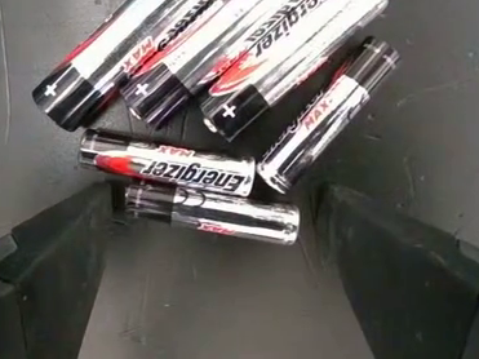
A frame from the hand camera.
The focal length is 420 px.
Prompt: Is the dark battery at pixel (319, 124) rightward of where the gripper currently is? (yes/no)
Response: Yes

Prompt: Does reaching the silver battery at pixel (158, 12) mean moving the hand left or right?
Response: Left

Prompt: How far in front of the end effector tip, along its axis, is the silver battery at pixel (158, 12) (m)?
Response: 0.009 metres

